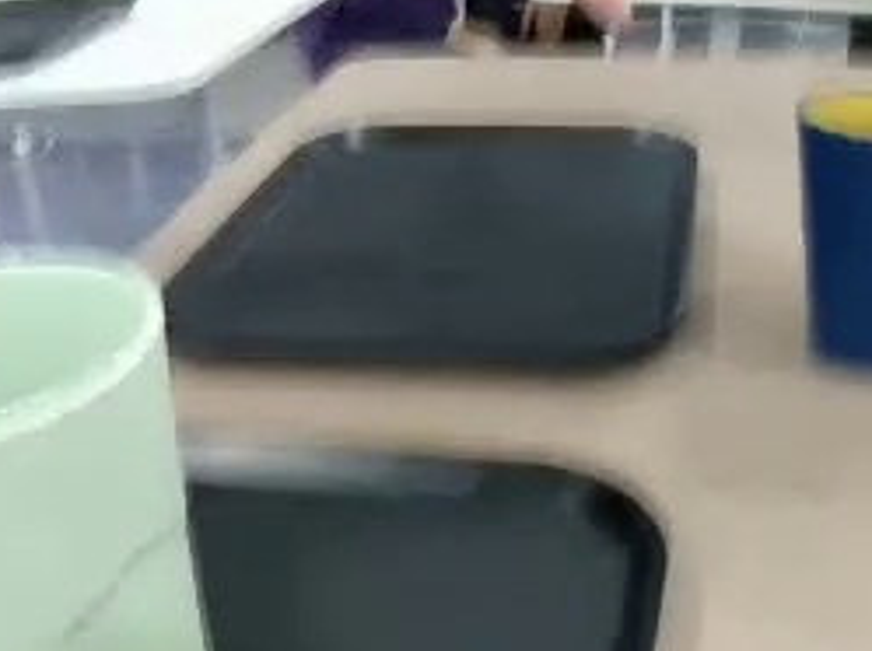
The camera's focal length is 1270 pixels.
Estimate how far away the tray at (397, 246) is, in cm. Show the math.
True span ≈ 26.1 cm
Edge pixels: (213, 239), (689, 254)
Span in pixels = √((689 - 213)² + (254 - 239)²) = 476 px
Depth = focal length × true span / span in pixels = 1270 × 26.1 / 476 = 69.6 cm
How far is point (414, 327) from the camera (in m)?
0.594
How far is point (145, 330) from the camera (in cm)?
24.7
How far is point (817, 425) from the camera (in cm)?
51.4
